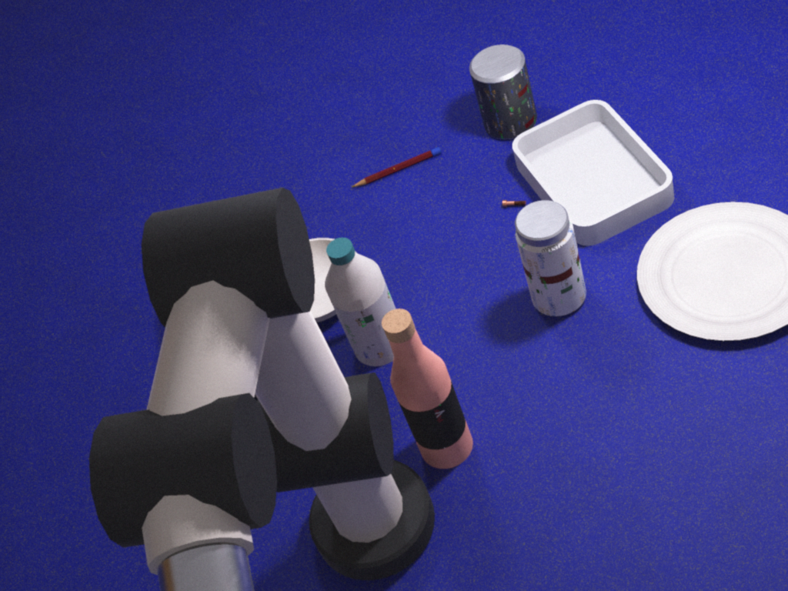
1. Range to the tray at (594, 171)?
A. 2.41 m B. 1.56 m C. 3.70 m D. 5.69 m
B. 1.56 m
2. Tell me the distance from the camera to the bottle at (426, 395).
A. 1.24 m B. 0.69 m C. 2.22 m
A. 1.24 m
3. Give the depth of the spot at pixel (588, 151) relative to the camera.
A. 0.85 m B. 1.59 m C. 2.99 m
B. 1.59 m
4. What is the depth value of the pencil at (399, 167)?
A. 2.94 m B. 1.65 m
B. 1.65 m
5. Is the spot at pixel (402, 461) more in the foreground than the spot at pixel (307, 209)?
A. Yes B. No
A. Yes
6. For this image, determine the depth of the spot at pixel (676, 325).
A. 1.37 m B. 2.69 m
A. 1.37 m
